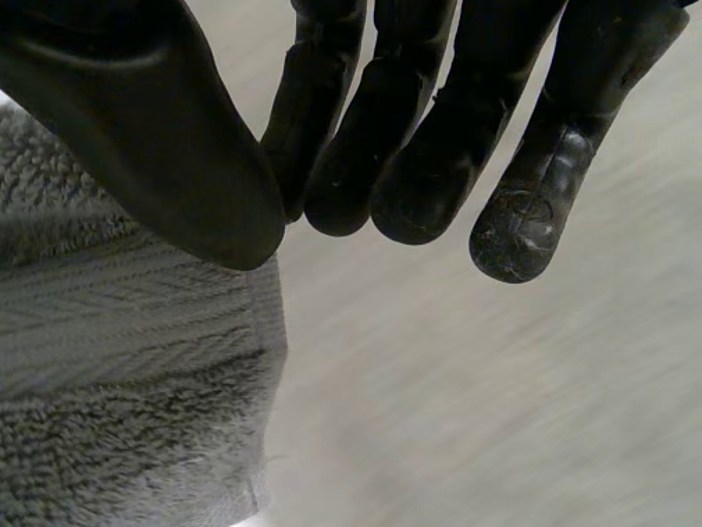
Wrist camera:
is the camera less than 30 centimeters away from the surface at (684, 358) No.
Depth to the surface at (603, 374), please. 52.4 centimeters.
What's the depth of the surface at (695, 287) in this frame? 50.7 centimeters.
